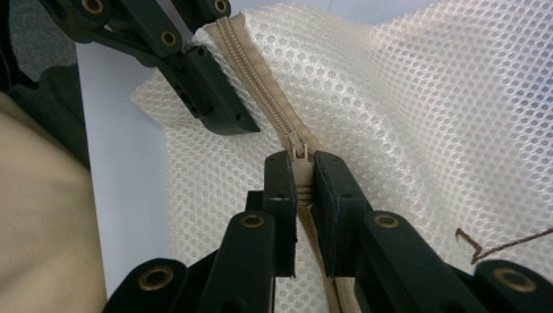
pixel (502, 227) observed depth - 13cm.
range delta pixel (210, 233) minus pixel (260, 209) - 6cm.
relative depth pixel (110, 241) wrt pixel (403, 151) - 3cm.
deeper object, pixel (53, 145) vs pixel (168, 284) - Pixel (53, 145).
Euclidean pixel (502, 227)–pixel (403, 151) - 7cm.
